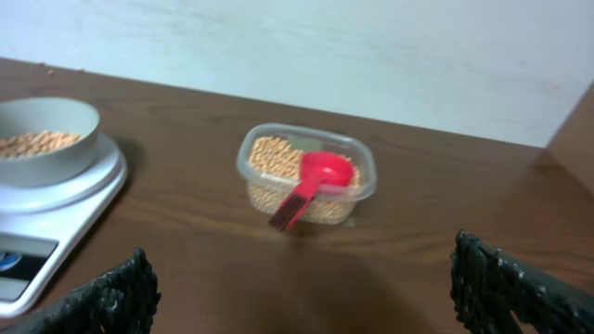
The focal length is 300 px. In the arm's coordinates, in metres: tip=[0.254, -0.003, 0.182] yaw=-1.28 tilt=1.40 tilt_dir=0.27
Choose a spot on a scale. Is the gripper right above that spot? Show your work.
Scale: at (50, 213)
Spot straight below the gripper: below the picture
Gap right in the picture: about -0.217 m
Gap up in the picture: about 0.153 m
Picture right, in the arm's axes = (cos(yaw), sin(yaw)) = (cos(-1.28), sin(-1.28)) = (0.287, -0.958)
Picture up, in the arm's axes = (-sin(yaw), cos(yaw)) = (0.958, 0.287)
Move = gap right * picture right + gap up * picture up = -0.217 * (0.287, -0.958) + 0.153 * (0.958, 0.287) = (0.084, 0.252) m
New position = tip + move = (0.254, -0.003) + (0.084, 0.252) = (0.338, 0.249) m
Distance to move = sqrt(0.084^2 + 0.252^2) = 0.266 m
Lined up (within 0.02 m)? 0.266 >= 0.02, so no
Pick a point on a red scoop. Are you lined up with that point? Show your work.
Red scoop: at (322, 165)
Spot straight below the gripper: below the picture
Gap right in the picture: about 0.054 m
Gap up in the picture: about 0.253 m
Picture right, in the arm's axes = (cos(yaw), sin(yaw)) = (cos(-1.28), sin(-1.28)) = (0.287, -0.958)
Picture up, in the arm's axes = (-sin(yaw), cos(yaw)) = (0.958, 0.287)
Move = gap right * picture right + gap up * picture up = 0.054 * (0.287, -0.958) + 0.253 * (0.958, 0.287) = (0.258, 0.021) m
New position = tip + move = (0.254, -0.003) + (0.258, 0.021) = (0.512, 0.018) m
Distance to move = sqrt(0.258^2 + 0.021^2) = 0.259 m
Lined up (within 0.02 m)? 0.259 >= 0.02, so no
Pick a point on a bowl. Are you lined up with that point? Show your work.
Bowl: at (35, 115)
Spot straight below the gripper: below the picture
Gap right in the picture: about -0.283 m
Gap up in the picture: about 0.251 m
Picture right, in the arm's axes = (cos(yaw), sin(yaw)) = (cos(-1.28), sin(-1.28)) = (0.287, -0.958)
Picture up, in the arm's axes = (-sin(yaw), cos(yaw)) = (0.958, 0.287)
Move = gap right * picture right + gap up * picture up = -0.283 * (0.287, -0.958) + 0.251 * (0.958, 0.287) = (0.159, 0.343) m
New position = tip + move = (0.254, -0.003) + (0.159, 0.343) = (0.413, 0.340) m
Distance to move = sqrt(0.159^2 + 0.343^2) = 0.378 m
Lined up (within 0.02 m)? 0.378 >= 0.02, so no
